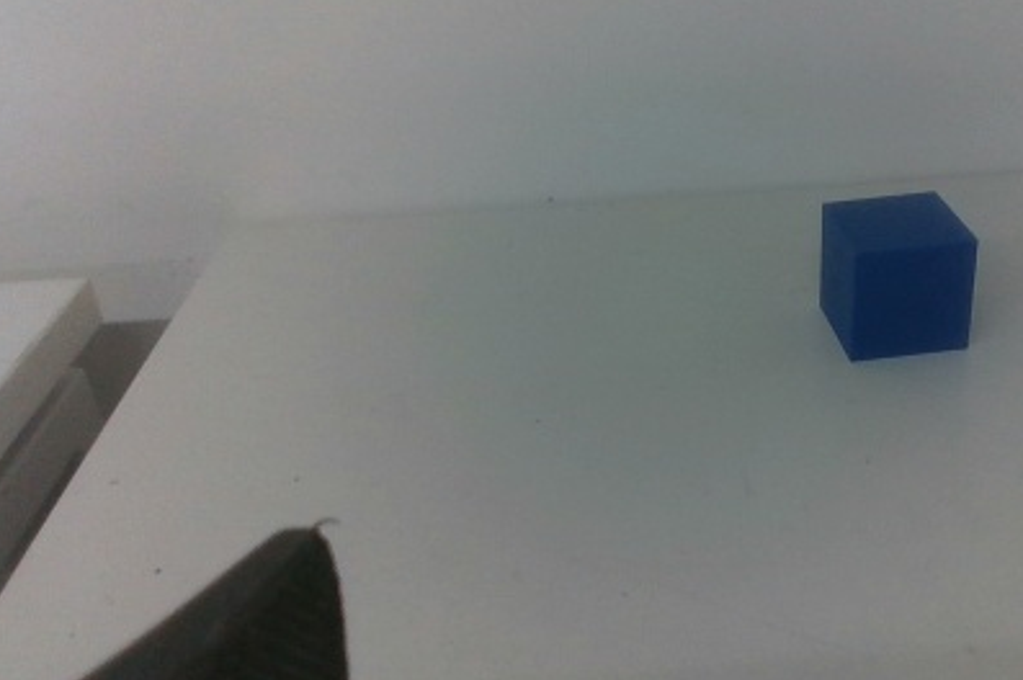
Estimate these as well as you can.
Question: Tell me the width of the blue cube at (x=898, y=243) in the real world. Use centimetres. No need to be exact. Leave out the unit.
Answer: 6

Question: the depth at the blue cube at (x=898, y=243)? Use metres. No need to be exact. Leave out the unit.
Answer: 0.46

